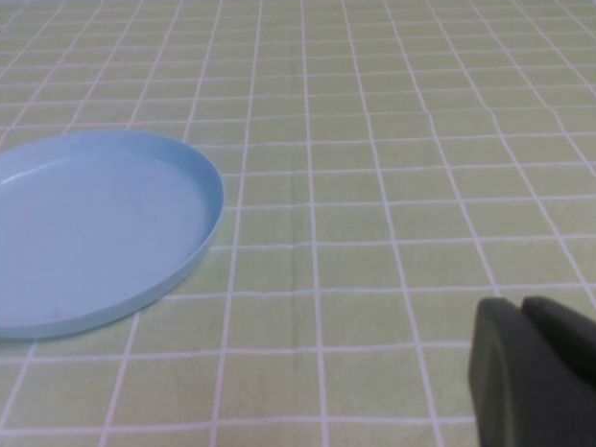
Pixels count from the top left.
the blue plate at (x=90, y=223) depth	35.4 centimeters
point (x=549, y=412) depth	6.7 centimeters
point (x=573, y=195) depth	37.9 centimeters
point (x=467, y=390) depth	26.3 centimeters
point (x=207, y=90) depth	49.5 centimeters
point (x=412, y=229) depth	35.2 centimeters
